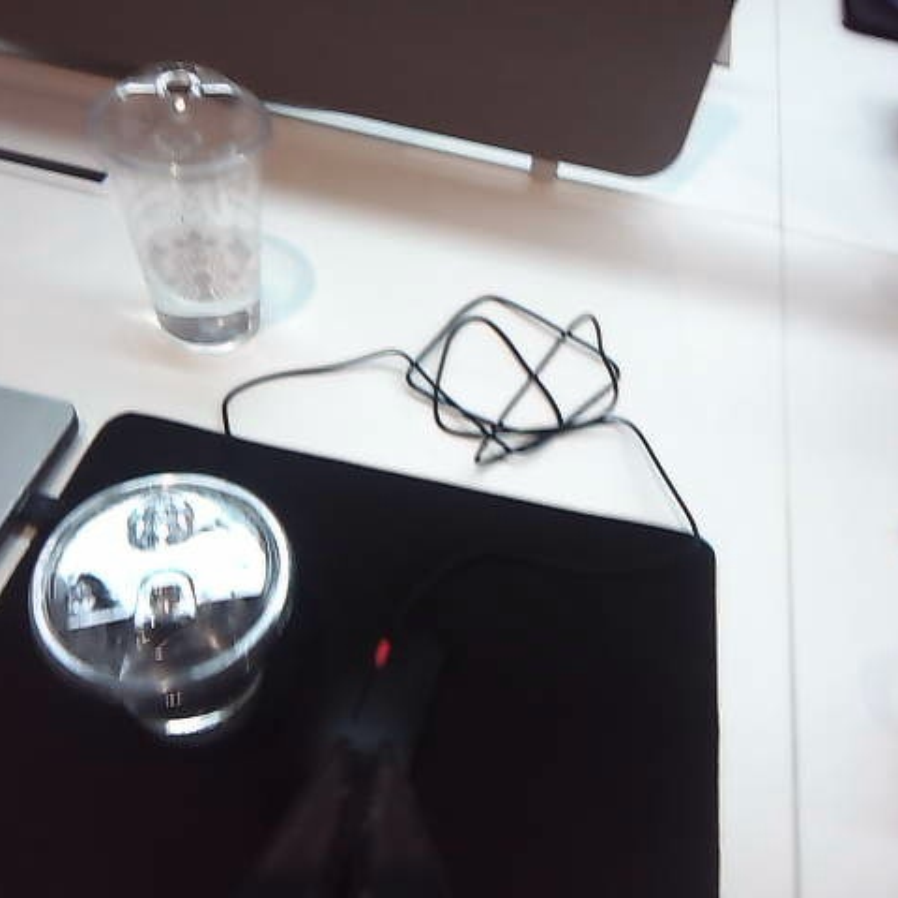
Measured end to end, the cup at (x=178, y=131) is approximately 163 mm.
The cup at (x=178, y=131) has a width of 76 mm.
